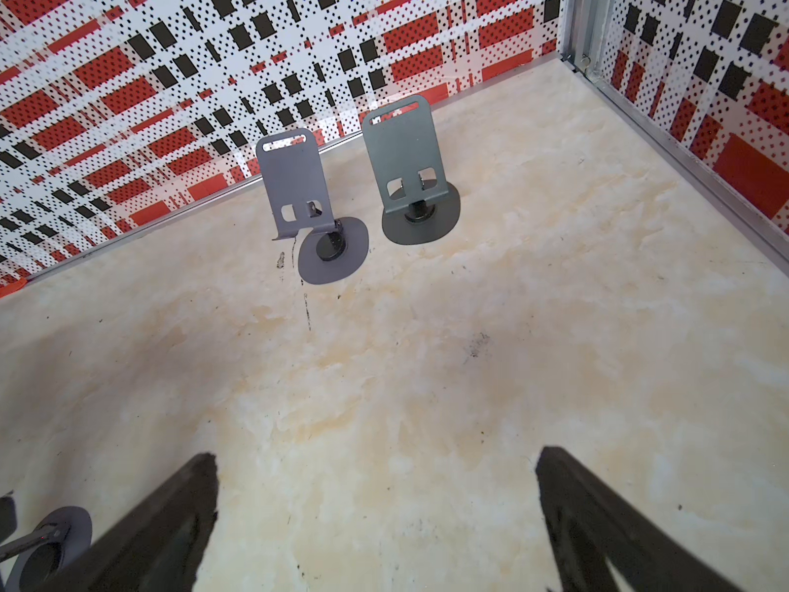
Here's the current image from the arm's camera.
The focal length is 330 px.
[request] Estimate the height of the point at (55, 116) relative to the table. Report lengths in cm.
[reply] Roughly 14.8 cm.
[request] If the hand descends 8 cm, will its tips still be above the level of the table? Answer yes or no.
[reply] Yes.
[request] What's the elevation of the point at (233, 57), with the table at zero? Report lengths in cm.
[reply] Roughly 11.9 cm.
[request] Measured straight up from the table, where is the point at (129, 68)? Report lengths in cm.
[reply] Roughly 15.5 cm.
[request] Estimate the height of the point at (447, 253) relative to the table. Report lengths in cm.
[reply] Roughly 0.0 cm.
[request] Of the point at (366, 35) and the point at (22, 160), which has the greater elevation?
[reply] The point at (22, 160).
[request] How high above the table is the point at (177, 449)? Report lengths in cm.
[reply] Roughly 0.0 cm.
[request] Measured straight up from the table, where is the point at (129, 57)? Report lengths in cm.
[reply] Roughly 16.3 cm.
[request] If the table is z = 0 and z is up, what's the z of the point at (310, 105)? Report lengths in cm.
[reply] Roughly 3.1 cm.
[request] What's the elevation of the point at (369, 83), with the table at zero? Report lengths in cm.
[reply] Roughly 2.9 cm.
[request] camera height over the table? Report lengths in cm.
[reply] Roughly 25.2 cm.
